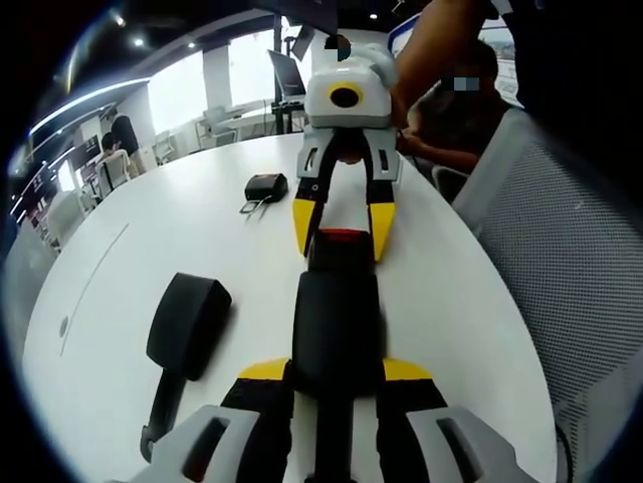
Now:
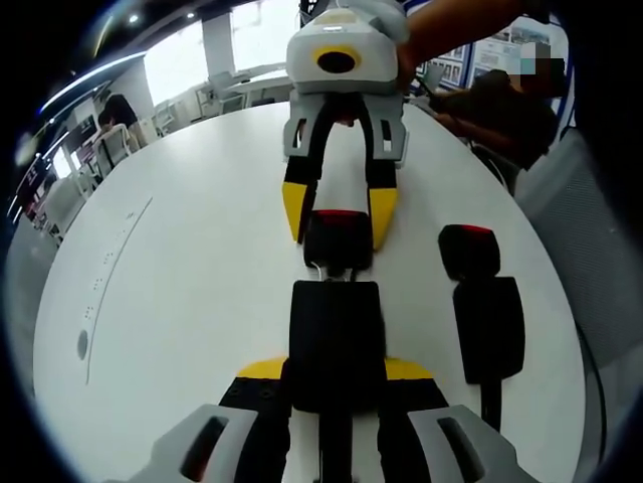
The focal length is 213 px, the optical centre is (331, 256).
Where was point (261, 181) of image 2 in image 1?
[201, 207]
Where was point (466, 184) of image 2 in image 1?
hidden
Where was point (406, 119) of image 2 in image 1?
hidden
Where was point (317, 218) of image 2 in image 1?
moved
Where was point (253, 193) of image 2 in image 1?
[192, 216]
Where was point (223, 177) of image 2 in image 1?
[179, 204]
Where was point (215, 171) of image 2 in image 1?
[176, 200]
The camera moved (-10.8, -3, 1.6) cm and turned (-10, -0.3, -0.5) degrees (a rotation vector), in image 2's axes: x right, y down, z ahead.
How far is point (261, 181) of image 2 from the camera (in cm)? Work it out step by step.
In image 1: (201, 207)
Lens distortion: too large to triangulate
Depth ≈ 23.9 cm
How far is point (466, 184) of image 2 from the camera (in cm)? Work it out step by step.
In image 1: hidden, so can't triangulate
Depth ≈ 23.5 cm
